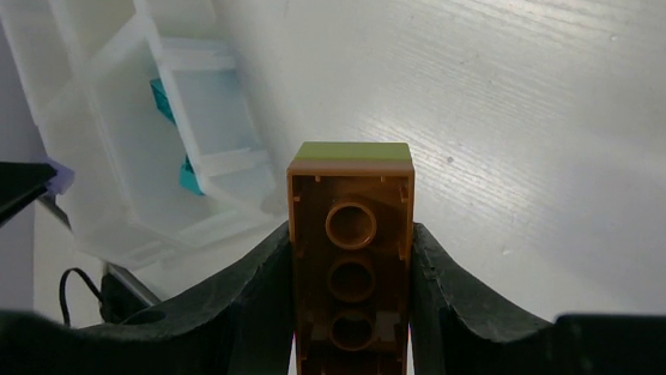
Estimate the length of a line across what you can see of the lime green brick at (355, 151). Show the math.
True size ≈ 3.2 cm
Endpoints: (298, 151), (409, 151)
Apparent size = 409 - 298 = 111 px
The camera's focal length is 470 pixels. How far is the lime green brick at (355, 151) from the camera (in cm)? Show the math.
Distance = focal length · true size / apparent size = 470 · 3.2 / 111 = 13.5 cm
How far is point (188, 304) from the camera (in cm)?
8.2
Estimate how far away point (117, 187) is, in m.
0.424
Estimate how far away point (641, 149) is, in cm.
25.8
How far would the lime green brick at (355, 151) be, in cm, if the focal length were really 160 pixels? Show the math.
Distance = focal length · true size / apparent size = 160 · 3.2 / 111 = 4.6 cm
